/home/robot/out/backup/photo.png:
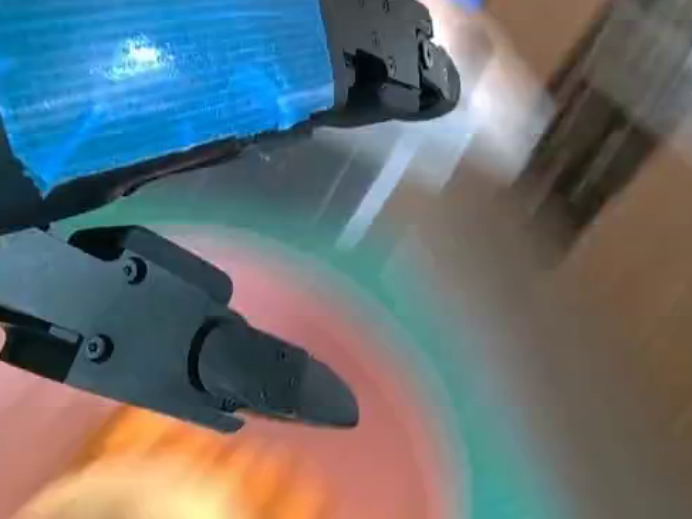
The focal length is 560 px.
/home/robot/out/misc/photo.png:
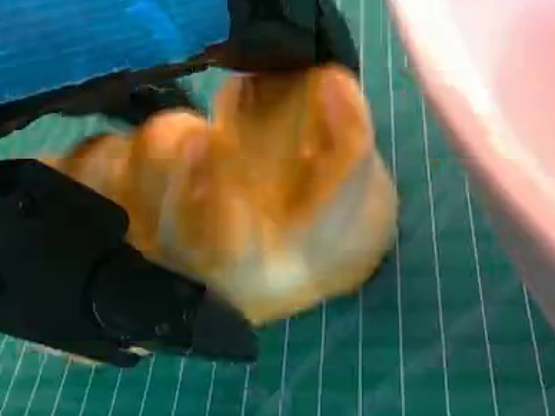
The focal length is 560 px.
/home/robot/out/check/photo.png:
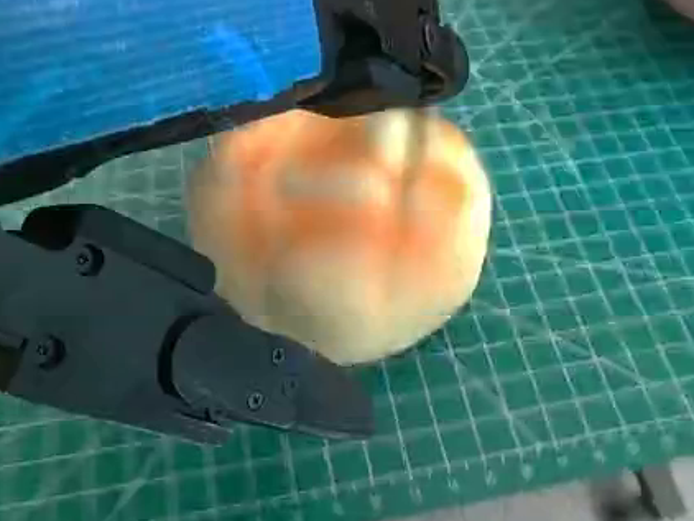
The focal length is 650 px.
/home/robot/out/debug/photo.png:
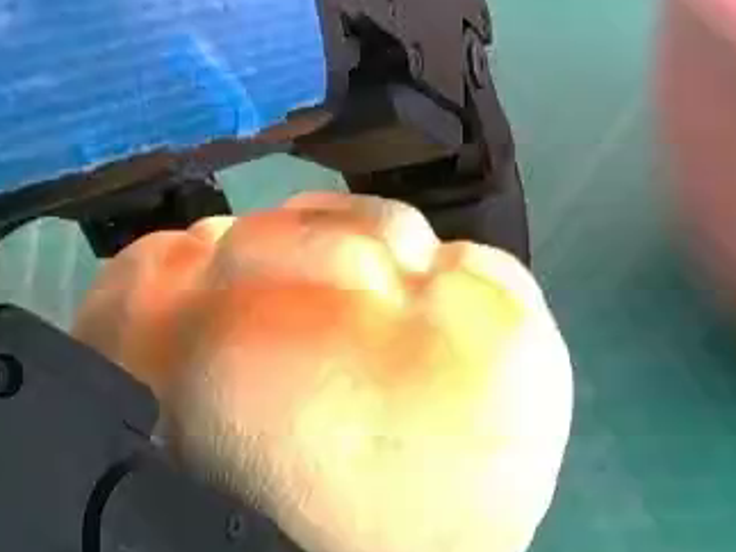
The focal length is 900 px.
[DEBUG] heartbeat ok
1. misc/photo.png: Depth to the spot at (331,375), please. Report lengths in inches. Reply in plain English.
The spot at (331,375) lies at roughly 5.4 in from the camera.
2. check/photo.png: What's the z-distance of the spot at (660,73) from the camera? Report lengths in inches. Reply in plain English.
The picture puts the spot at (660,73) at a depth of 9.5 in.
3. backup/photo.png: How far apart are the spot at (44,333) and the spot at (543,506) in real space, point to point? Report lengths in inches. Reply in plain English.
The spot at (44,333) and the spot at (543,506) sit about 16.3 in from each other.
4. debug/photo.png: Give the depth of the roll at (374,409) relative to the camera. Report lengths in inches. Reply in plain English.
The distance between the camera and the roll at (374,409) comes out to 4.6 in.
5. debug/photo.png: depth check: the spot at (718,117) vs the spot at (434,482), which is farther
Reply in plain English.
For the spot at (718,117) versus the spot at (434,482), the deeper object is the spot at (718,117).
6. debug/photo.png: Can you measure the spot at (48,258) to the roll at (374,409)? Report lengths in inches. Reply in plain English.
The spot at (48,258) and the roll at (374,409) are 6.3 in apart.
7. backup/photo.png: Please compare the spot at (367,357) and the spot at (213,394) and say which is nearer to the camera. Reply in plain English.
Of the spot at (367,357) and the spot at (213,394), nearest the camera position is the spot at (213,394).
